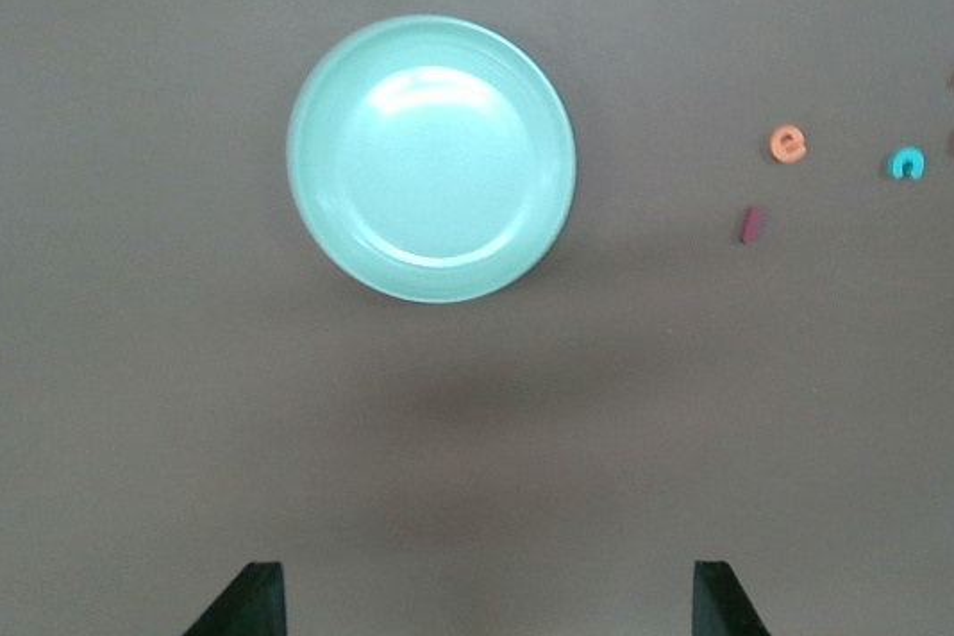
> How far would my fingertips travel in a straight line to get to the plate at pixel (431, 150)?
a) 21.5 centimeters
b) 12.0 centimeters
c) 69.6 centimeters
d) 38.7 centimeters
d
